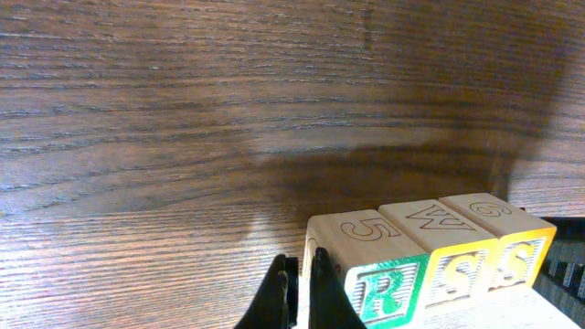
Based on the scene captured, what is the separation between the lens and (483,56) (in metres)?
0.113

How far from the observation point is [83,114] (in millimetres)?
78

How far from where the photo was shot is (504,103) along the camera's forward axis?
0.409ft

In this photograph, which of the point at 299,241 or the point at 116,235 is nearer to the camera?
the point at 116,235

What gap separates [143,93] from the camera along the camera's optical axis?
81mm

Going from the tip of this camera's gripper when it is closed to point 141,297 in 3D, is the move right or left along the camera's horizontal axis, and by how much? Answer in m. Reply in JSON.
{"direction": "left", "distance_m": 0.051}

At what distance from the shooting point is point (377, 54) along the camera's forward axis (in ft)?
0.325

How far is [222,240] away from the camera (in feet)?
0.341

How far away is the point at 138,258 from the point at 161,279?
0.011m

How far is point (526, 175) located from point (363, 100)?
10.4cm

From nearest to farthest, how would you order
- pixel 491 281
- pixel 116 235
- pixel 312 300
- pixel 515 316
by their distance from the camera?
pixel 312 300, pixel 116 235, pixel 491 281, pixel 515 316

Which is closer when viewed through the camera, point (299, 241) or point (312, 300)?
point (312, 300)

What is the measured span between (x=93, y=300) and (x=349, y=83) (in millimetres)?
111

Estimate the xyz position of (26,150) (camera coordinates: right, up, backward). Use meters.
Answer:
(-0.070, 0.004, -0.077)

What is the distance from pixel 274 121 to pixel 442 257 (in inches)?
2.77

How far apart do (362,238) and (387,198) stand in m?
0.030

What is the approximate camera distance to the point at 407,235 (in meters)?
0.103

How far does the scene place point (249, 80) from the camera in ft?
0.292

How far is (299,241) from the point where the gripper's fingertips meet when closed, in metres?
0.020

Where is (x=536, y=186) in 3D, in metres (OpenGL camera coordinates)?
(0.125, -0.011, -0.151)

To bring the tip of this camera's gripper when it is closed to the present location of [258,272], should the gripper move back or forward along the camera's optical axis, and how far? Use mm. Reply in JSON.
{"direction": "forward", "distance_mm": 18}

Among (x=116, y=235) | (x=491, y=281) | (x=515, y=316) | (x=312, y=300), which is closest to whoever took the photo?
(x=312, y=300)

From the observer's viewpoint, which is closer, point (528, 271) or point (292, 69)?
point (292, 69)

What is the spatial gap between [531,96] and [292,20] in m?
0.113

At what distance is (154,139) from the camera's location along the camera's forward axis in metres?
0.086

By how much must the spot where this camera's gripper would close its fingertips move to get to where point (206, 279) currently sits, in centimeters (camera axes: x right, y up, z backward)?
(-3.1, -0.8, -1.2)

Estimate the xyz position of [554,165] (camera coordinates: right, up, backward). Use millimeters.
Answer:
(133, 0, -150)
